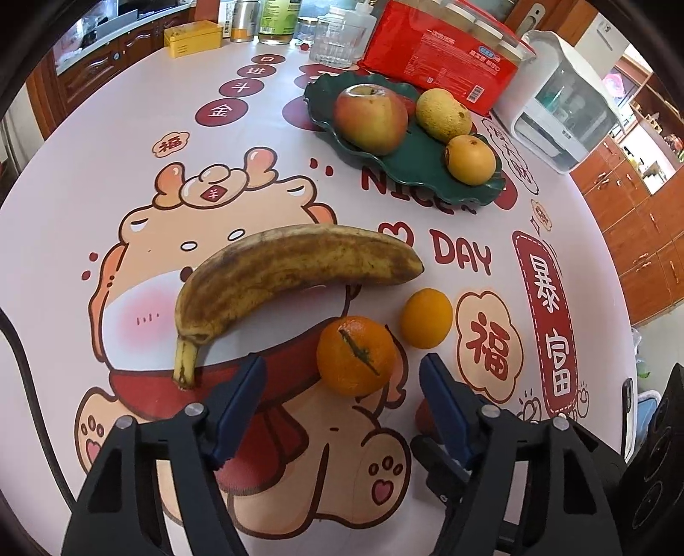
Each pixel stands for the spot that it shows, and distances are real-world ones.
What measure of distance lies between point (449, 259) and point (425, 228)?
3.2 cm

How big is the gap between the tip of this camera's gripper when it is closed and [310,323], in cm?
2.8

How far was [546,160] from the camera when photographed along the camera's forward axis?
43.0 cm

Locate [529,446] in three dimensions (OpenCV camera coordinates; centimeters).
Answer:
(6.1, 5.1, 5.7)

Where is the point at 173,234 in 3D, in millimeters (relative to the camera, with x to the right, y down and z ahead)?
(-109, -36, 144)

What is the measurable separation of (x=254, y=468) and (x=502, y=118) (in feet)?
2.285

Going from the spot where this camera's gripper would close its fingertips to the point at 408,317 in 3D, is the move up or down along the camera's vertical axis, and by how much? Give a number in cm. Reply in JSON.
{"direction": "up", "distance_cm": 1.9}

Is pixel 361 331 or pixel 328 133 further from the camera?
pixel 328 133

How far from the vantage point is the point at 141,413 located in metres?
0.100

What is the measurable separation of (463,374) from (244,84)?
0.379 metres

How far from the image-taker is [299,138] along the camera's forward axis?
8.24 inches

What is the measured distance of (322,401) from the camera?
0.433 feet

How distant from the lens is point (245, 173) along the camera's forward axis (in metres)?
0.178

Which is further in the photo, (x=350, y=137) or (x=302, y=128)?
(x=302, y=128)

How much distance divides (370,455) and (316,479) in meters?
0.033

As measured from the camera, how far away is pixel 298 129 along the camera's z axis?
0.215m

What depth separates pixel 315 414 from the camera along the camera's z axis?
12.8 cm

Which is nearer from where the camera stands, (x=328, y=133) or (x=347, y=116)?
(x=347, y=116)

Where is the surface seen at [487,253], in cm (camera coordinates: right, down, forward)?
(13.6, -3.4, 21.5)

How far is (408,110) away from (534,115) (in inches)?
14.18

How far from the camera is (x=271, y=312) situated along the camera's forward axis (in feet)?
0.470

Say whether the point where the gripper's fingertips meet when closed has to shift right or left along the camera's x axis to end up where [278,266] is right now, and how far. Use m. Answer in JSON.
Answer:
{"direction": "left", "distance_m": 0.029}

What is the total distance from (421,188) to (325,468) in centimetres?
23.2

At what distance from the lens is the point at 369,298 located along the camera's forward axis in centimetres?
16.4

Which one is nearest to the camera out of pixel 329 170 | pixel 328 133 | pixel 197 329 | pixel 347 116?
pixel 197 329

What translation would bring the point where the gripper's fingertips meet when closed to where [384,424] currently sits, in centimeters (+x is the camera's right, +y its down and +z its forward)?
(2.5, 4.2, 0.4)

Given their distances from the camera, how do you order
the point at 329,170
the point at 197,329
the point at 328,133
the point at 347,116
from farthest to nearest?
the point at 328,133, the point at 329,170, the point at 347,116, the point at 197,329
